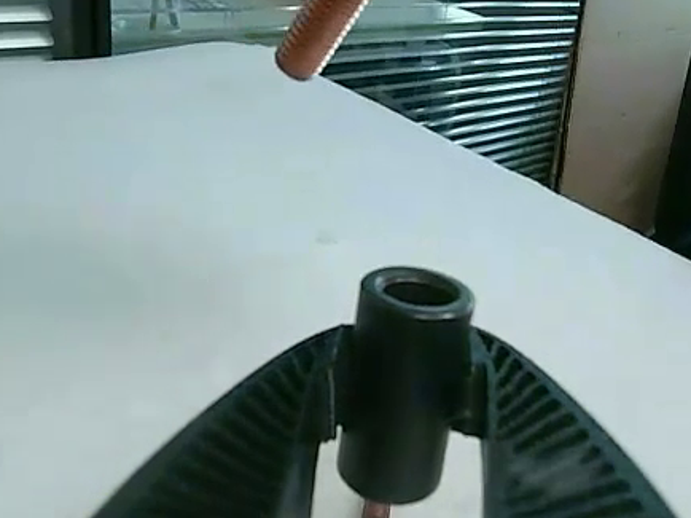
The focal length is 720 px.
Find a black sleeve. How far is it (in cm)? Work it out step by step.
Pixel: (406, 405)
Opposite edges: (399, 505), (411, 268)
Size in the image = sqrt((411 - 399)^2 + (505 - 268)^2) = 237 px
Physical size ≈ 4.4 cm
Distance from the camera = focal length * physical size / size in the image = 720 * 4.4 / 237 = 13.4 cm
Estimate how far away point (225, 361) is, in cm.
34.3
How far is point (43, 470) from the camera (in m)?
0.27
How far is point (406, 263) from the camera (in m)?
0.46
